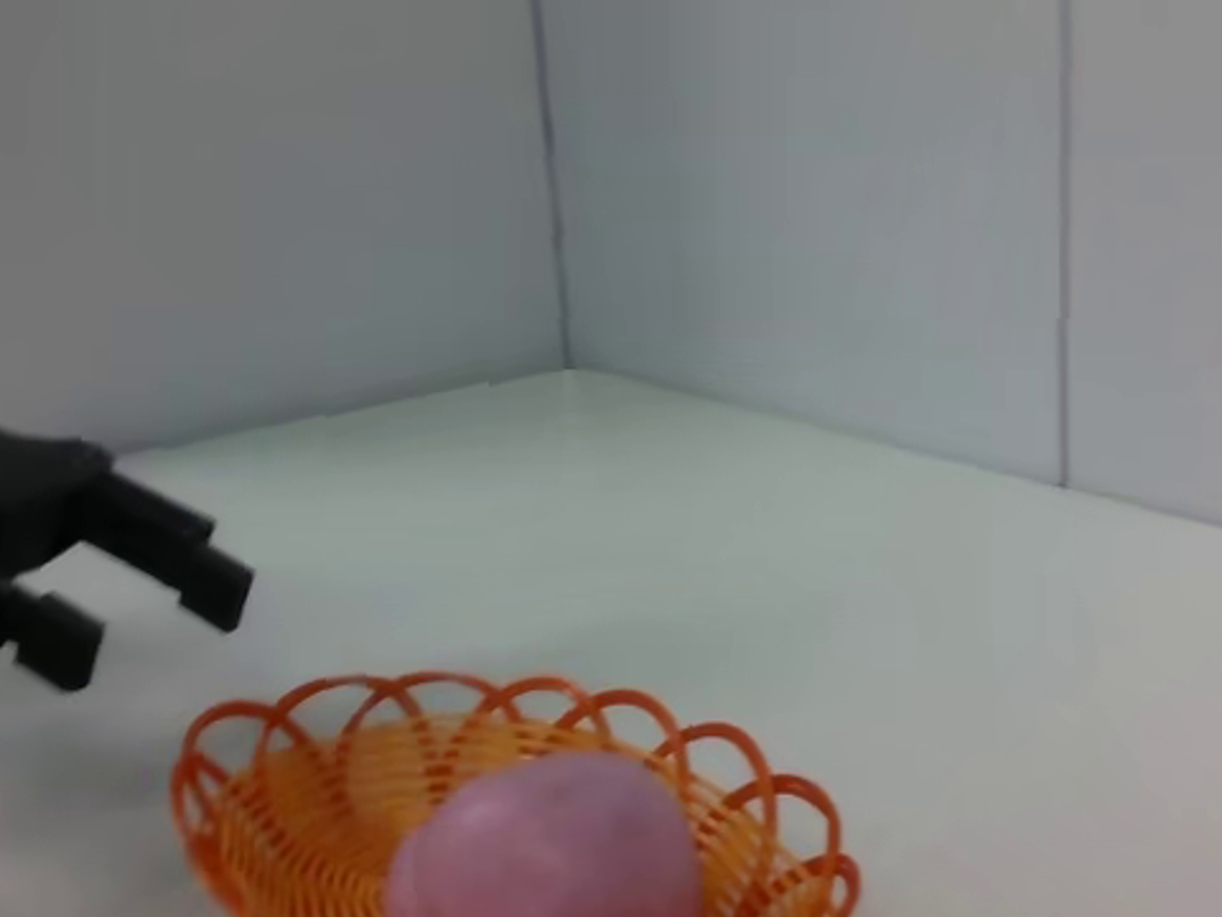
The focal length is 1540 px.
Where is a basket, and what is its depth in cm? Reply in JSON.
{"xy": [294, 829], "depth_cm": 37.6}
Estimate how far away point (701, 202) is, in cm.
84.1
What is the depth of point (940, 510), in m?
0.641
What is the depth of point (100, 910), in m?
0.386
